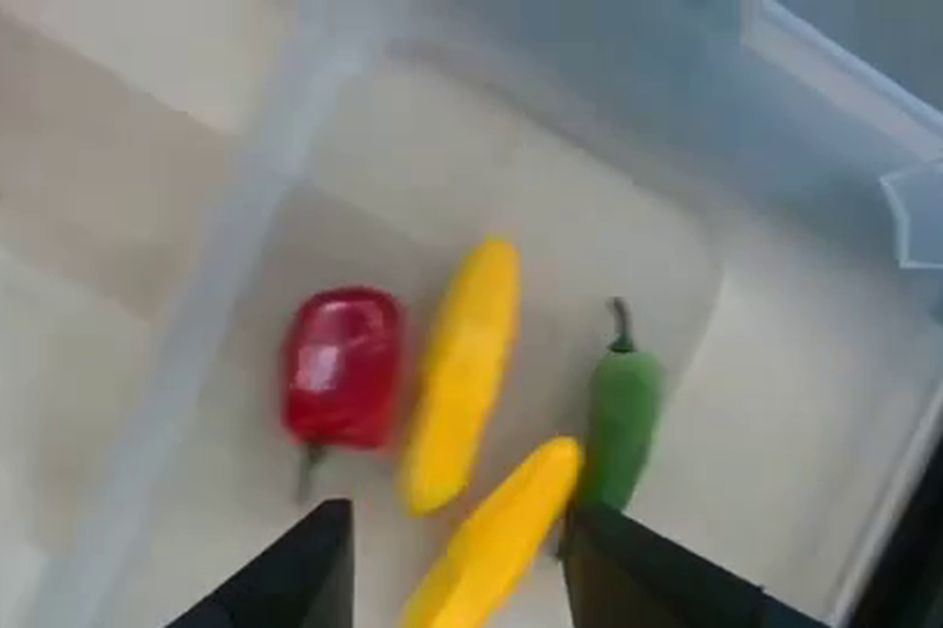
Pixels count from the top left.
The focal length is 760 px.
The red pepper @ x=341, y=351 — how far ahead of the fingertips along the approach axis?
Approximately 5.3 centimeters.

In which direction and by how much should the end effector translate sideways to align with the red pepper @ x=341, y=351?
2.4 centimeters left to line up with the red pepper @ x=341, y=351.

